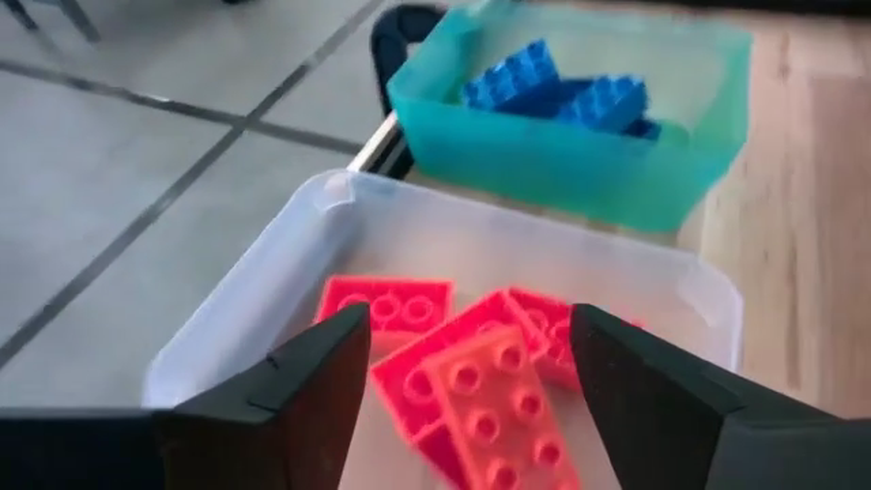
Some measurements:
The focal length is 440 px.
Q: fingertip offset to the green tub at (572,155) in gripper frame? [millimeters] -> right: 57 millimetres, up: 24 millimetres and forward: 130 millimetres
